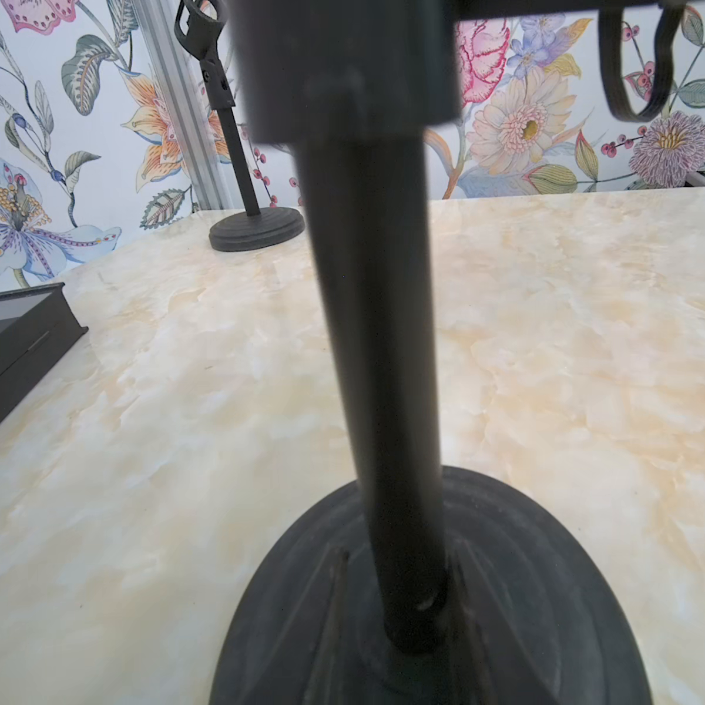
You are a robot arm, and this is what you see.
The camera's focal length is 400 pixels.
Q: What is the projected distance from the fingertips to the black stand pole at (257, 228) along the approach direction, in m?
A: 0.397 m
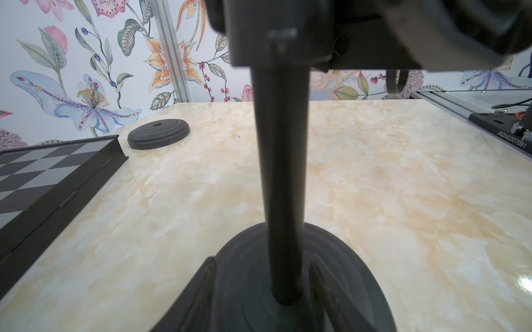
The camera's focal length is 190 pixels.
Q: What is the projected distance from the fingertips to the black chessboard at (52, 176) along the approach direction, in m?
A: 0.106 m
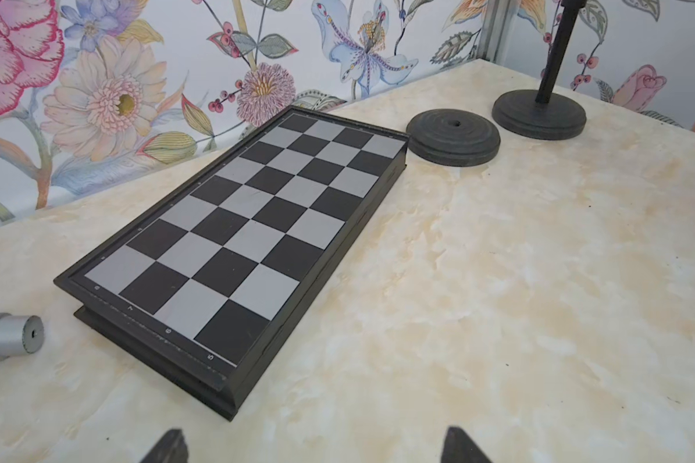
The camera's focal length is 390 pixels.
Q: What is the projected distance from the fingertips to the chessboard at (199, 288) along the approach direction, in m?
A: 0.162 m
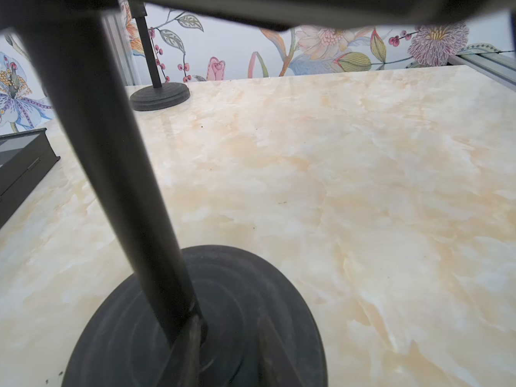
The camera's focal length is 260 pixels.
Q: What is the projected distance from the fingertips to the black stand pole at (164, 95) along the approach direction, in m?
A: 0.414 m
